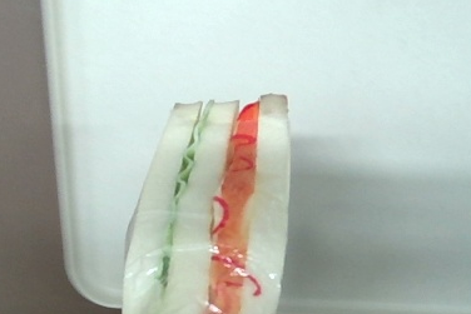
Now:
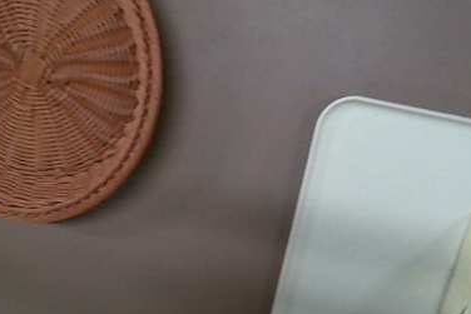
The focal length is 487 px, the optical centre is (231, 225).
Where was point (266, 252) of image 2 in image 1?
[40, 180]
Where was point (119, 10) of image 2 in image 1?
out of view
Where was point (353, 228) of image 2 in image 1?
[145, 120]
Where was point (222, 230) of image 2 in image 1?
out of view
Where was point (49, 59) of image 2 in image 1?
out of view
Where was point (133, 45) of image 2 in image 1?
out of view
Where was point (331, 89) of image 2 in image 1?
out of view
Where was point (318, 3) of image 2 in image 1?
out of view
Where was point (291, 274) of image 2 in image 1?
[81, 205]
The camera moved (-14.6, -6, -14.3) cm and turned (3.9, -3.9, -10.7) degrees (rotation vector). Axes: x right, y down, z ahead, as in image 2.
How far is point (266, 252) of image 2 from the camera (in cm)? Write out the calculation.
Match in image 1: (40, 180)
Lens distortion: small
Without the rotation = (40, 180) rotated by (-3.9, 3.9, 10.7) degrees = (86, 183)
Parallax in x = 86 − 266 = -180 px
Pixels from centre = 86 − 231 = -145 px
Depth = (focal length × move right − pixels from centre × move ahead) ÷ parallax = (487 × (-14.6) − (-145) × (-14.3)) ÷ (-180) = (-7110.2 − 2073.5) ÷ (-180) = -9183.7 ÷ (-180) = 51.0 cm
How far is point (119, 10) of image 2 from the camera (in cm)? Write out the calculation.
Match in image 1: out of view, so can't triangulate
Depth ≈ 45.6 cm
